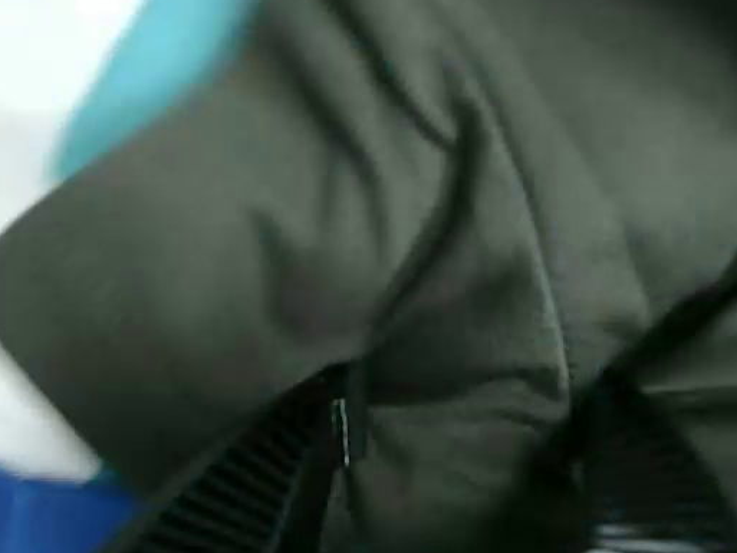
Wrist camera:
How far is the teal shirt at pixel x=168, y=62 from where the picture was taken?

Around 4.6 inches

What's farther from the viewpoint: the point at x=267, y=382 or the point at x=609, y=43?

The point at x=267, y=382

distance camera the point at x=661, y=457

Around 3.8 inches

